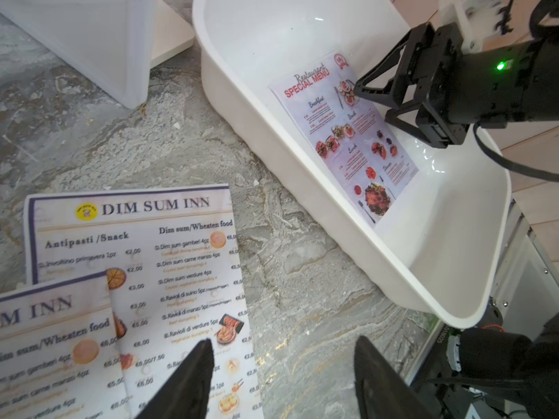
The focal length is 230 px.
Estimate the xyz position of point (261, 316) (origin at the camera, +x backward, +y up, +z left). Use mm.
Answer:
(-203, -88, 16)

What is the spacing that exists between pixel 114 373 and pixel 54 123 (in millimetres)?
174

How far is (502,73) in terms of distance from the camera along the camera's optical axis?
18.6 cm

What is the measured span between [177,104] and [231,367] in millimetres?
217

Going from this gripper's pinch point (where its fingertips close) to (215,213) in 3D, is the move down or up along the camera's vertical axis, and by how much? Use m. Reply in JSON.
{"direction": "up", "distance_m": 0.049}

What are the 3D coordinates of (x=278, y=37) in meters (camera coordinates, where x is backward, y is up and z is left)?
(-0.278, 0.187, 0.001)

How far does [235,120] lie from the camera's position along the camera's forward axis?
0.206 meters

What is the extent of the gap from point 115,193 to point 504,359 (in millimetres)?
389

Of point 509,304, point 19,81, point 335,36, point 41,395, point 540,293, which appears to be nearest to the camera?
point 41,395

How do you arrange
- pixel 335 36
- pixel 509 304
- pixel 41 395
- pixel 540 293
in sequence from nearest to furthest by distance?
1. pixel 41 395
2. pixel 335 36
3. pixel 509 304
4. pixel 540 293

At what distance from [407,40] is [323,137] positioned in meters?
0.117

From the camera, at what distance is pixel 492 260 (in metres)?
0.234

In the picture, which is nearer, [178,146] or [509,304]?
[178,146]

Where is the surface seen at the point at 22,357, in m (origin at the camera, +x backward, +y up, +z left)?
(-0.142, -0.084, 0.156)

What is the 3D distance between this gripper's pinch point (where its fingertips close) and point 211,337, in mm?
114

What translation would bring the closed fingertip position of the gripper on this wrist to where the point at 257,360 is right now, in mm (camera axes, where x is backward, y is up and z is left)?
(-100, -66, 20)

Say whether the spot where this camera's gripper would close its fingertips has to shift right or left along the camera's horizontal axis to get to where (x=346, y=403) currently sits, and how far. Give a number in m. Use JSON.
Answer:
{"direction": "right", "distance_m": 0.061}

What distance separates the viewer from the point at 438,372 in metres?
0.258

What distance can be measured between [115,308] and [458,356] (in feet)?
1.151

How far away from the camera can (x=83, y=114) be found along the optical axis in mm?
187

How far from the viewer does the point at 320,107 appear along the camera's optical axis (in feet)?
0.931

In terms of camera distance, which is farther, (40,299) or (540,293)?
(540,293)

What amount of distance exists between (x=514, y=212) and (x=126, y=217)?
1.929 ft

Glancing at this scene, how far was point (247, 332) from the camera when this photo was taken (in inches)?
7.72

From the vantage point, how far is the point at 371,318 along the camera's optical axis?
0.247 m

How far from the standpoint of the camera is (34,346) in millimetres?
145

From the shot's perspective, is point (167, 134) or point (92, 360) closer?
point (92, 360)
